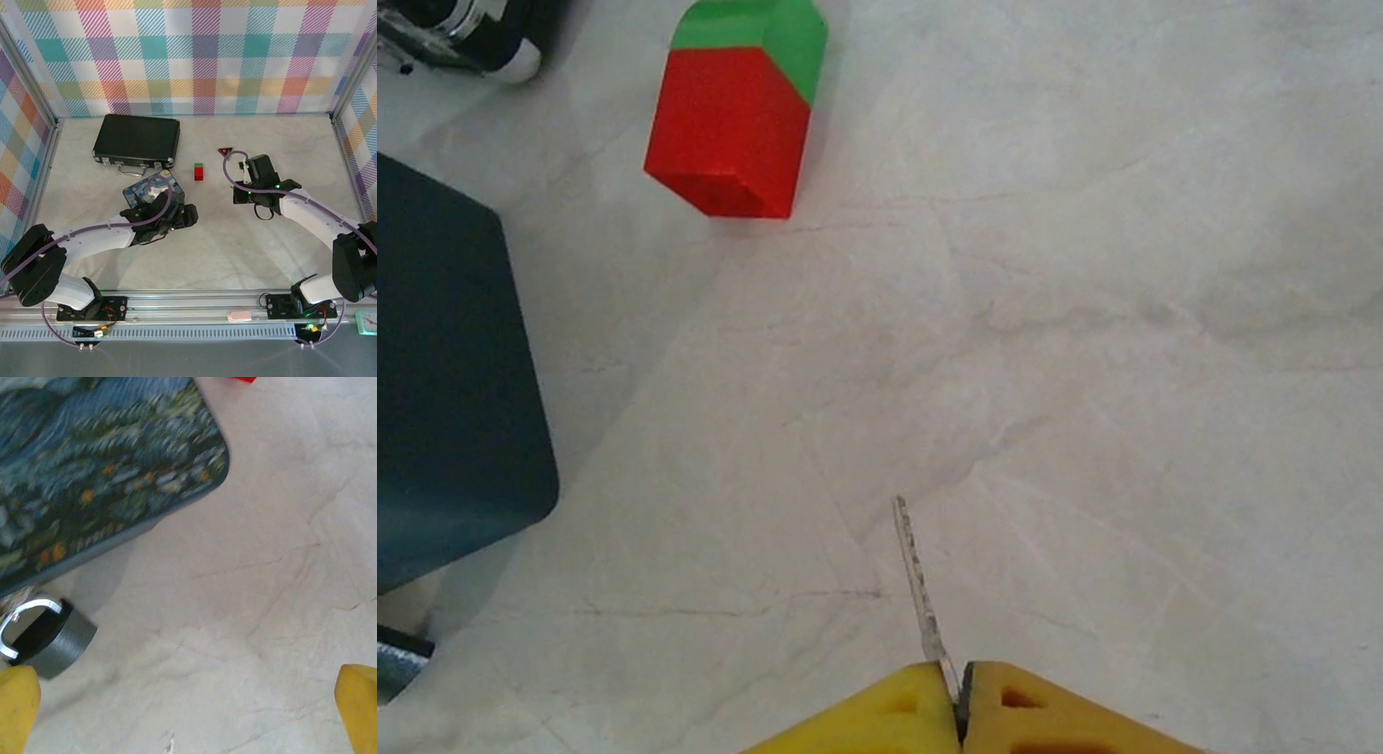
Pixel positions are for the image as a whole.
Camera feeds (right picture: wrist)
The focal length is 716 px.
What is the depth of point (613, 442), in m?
0.234
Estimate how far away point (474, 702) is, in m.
0.236
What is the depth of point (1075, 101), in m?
0.206
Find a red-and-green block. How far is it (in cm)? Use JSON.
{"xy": [736, 107], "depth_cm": 20.0}
